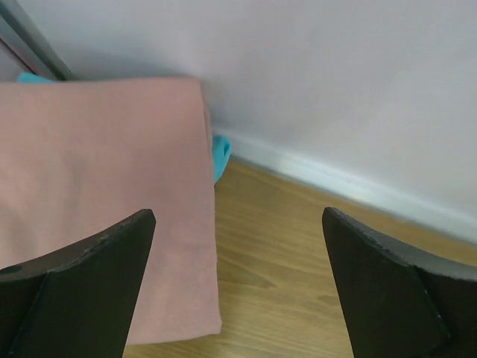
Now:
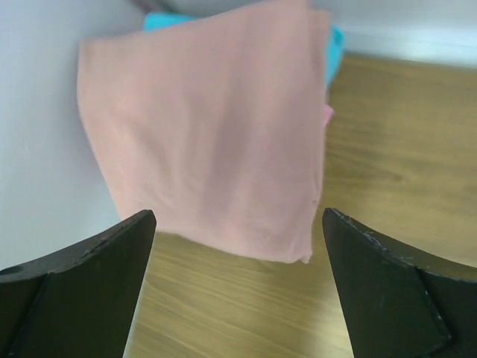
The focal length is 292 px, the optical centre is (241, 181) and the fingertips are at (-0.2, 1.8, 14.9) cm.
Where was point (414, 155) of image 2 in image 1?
[281, 263]
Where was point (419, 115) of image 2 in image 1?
[287, 225]
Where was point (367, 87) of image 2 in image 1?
[247, 193]
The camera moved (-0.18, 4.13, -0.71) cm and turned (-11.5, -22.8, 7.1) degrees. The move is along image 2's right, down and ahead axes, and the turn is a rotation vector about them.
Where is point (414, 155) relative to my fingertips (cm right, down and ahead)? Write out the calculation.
Same point in image 1: (281, 263)
Lens distortion: small
Corrected for the turn = (281, 263) rotated by (11.5, 22.8, -7.1) degrees = (418, 195)
Shift in y = 195 - 155 = 40 px
Pixels from centre = 195 - 181 = 14 px
Depth = (focal length * move down - pixels from centre * move ahead) / shift = (292 * 4.13 - 14 * (-0.71)) / 40 = (1205.96 - (-9.94)) / 40 = 1215.9 / 40 = 30.4 cm
Right of the camera: about 18.2 cm
Down from the camera: about -2.7 cm
From the fingertips = (right, down, depth) - fingertips = (18.2, -2.7, 30.4) - (-0.2, 1.8, 14.9) = (18.4, -4.5, 15.5) cm
Between the fingers? no
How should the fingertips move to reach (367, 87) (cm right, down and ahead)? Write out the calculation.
Same point in image 1: (247, 193)
Lens distortion: small
Corrected for the turn = (247, 193) rotated by (11.5, 22.8, -7.1) degrees = (370, 123)
Shift in y = 123 - 87 = 36 px
Pixels from centre = 123 - 181 = -58 px
Depth = (focal length * move down - pixels from centre * move ahead) / shift = (292 * 4.13 - (-58) * (-0.71)) / 36 = (1205.96 - 41.18) / 36 = 1164.78 / 36 = 32.4 cm
Right of the camera: about 14.2 cm
Down from the camera: about -10.5 cm
From the fingertips = (right, down, depth) - fingertips = (14.2, -10.5, 32.4) - (-0.2, 1.8, 14.9) = (14.4, -12.3, 17.5) cm
Between the fingers? no
